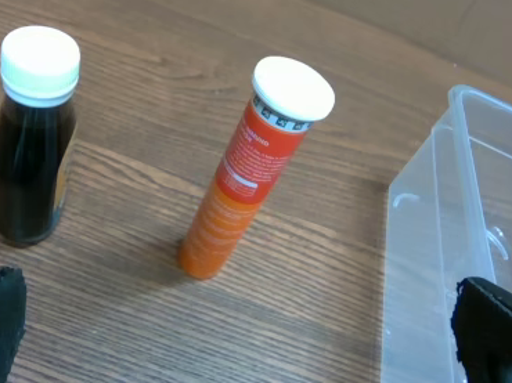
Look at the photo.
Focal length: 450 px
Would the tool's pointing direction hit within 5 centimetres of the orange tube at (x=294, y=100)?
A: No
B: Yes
B
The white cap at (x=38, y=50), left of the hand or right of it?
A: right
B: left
B
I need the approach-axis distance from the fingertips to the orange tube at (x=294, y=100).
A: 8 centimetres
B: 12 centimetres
A
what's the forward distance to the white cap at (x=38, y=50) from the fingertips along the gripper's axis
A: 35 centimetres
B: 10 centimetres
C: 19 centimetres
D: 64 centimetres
B
